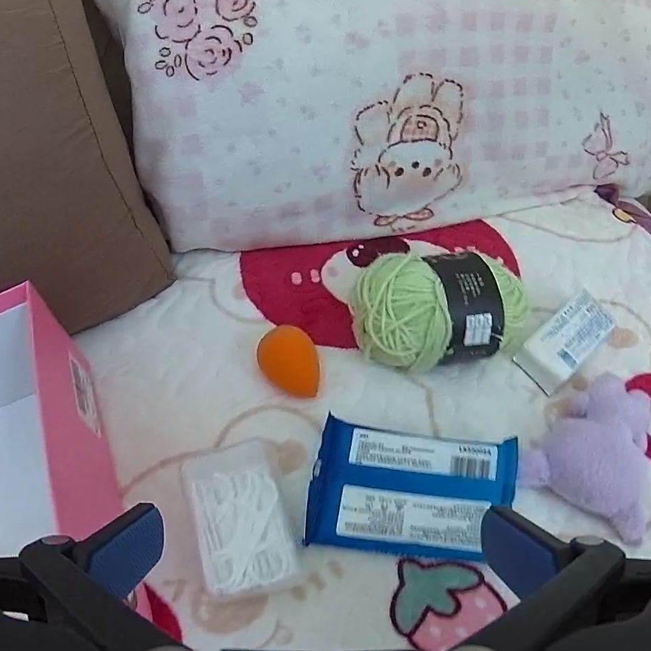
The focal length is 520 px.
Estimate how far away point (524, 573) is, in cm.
11.0
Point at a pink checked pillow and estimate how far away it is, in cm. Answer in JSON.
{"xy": [306, 100], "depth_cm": 31.2}
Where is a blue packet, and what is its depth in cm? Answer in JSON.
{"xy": [383, 491], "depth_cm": 30.3}
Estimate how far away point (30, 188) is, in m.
0.27
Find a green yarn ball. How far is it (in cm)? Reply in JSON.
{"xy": [399, 304], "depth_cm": 30.8}
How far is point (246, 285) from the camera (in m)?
0.40
